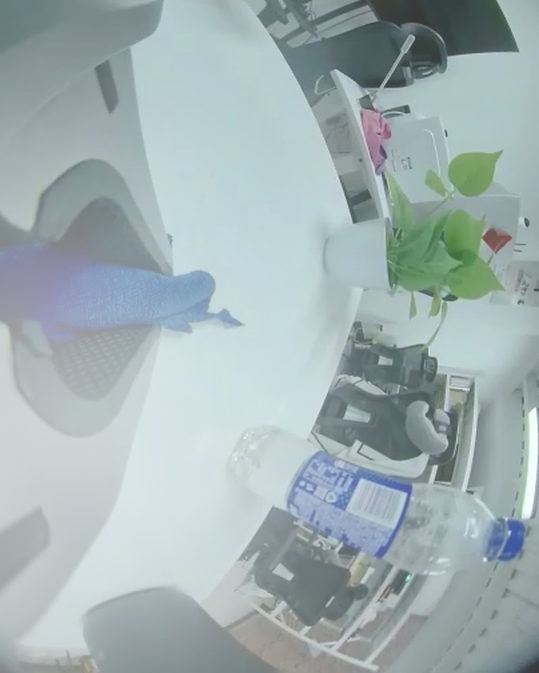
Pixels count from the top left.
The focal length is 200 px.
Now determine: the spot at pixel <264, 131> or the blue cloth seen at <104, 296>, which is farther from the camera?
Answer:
spot at pixel <264, 131>
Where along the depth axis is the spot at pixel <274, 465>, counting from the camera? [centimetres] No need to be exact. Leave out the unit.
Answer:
16
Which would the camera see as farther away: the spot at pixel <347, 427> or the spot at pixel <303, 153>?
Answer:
spot at pixel <347, 427>
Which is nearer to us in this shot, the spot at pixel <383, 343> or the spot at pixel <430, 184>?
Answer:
spot at pixel <430, 184>
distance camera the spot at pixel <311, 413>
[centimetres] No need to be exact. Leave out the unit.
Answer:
30
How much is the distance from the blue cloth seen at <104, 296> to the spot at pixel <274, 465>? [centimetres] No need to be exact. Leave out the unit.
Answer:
17
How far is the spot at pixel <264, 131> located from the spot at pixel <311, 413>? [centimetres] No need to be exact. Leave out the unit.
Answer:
37
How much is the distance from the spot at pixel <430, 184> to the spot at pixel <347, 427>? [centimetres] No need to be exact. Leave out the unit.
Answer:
131
